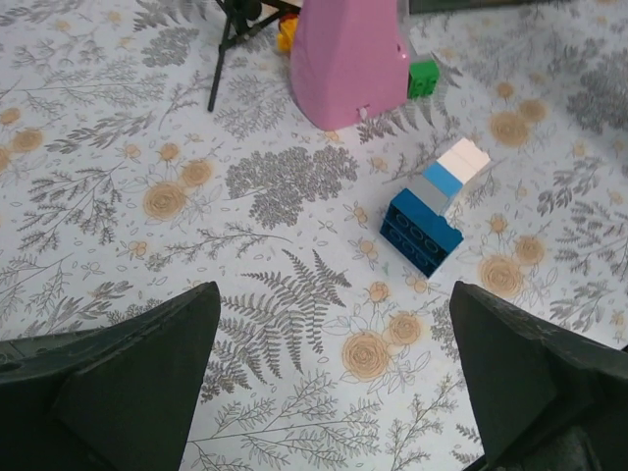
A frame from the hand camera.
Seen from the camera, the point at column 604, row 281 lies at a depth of 37.9 cm.
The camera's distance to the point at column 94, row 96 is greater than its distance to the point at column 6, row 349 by 11.6 cm.
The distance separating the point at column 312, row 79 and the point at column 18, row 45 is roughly 34.8 cm.
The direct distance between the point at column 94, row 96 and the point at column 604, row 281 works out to 55.1 cm.
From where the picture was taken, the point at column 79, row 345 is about 9.1 cm away.
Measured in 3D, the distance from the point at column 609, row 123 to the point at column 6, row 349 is 62.7 cm.
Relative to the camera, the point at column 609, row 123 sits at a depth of 45.2 cm.
